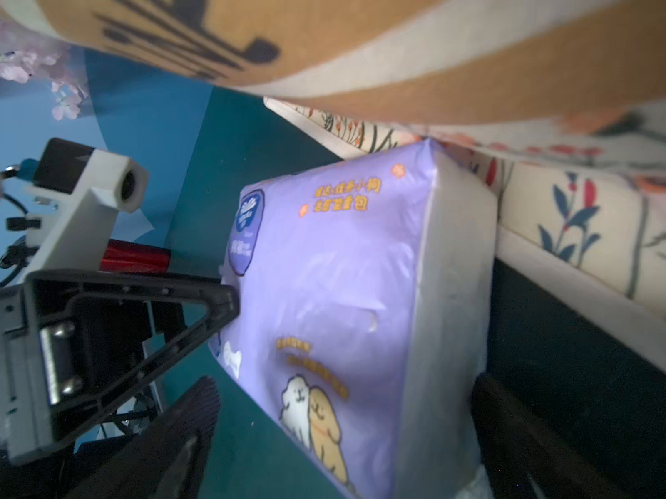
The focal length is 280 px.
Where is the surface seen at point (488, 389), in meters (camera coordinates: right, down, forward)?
(0.048, 0.040, 0.087)

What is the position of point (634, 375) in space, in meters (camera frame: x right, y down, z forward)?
(0.088, 0.034, 0.081)

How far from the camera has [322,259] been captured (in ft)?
0.341

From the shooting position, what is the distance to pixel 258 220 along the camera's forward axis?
15.1cm

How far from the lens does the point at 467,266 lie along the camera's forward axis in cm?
9.0

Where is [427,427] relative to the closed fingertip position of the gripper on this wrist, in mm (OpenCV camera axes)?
(20, -2, -17)

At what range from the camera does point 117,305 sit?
0.135 m

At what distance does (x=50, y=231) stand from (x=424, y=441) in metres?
0.203

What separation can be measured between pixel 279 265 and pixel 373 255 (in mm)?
54

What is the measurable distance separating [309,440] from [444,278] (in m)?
0.065

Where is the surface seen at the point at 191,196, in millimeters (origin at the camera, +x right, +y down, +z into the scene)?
(-231, -81, 458)

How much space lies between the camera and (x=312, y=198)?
0.390ft

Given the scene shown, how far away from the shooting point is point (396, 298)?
0.079 metres

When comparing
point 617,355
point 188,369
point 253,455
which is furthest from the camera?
point 188,369

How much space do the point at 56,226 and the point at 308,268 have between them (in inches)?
5.86

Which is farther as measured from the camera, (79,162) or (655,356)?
(79,162)

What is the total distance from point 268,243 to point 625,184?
0.133 meters

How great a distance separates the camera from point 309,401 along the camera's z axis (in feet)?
0.314

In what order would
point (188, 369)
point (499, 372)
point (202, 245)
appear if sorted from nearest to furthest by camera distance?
point (499, 372), point (188, 369), point (202, 245)

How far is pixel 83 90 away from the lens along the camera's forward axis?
44.4 centimetres

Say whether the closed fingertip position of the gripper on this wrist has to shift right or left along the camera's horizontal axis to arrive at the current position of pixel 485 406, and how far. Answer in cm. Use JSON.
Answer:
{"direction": "right", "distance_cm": 4.1}

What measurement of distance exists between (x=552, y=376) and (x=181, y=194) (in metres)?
0.563

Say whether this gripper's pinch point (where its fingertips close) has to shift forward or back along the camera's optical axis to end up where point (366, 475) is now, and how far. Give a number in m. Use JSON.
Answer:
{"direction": "back", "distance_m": 0.020}

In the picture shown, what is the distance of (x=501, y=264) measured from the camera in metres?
0.112

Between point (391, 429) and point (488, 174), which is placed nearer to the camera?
point (391, 429)

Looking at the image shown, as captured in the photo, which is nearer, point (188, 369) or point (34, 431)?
point (34, 431)

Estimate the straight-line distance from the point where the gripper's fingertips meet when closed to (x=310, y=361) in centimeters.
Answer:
1.9
